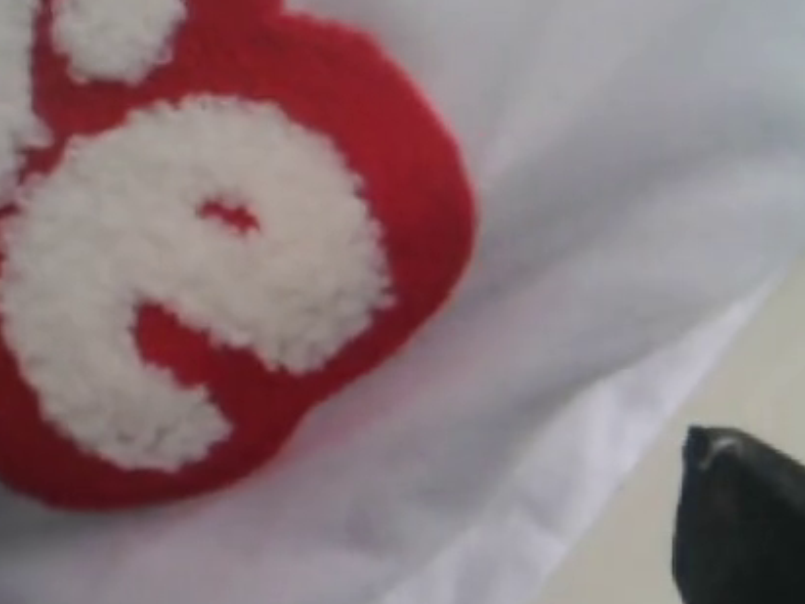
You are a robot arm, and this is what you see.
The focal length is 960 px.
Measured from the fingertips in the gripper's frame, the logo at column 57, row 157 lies 3 centimetres left, 4 centimetres up and 1 centimetre forward.
